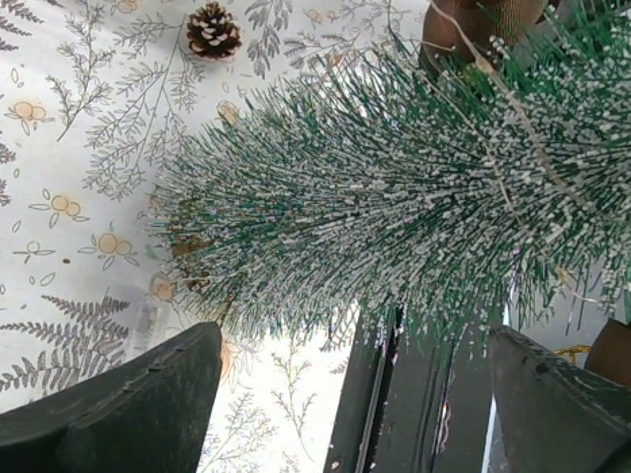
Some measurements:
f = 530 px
**If the bristles were pushed sideways until it fit snugly against the pine cone, which way would it travel in the photo, right or left?**
left

**Seen from the camera, does reaching the bristles from its right put the hand between the pine cone and the bristles?**
no

**Considering only the bristles and the pine cone, is the bristles in the background or the foreground?**
the foreground

**In top-left-origin pixel coordinates, would checking whether the y of the pine cone exceeds the y of the bristles return true?**
no

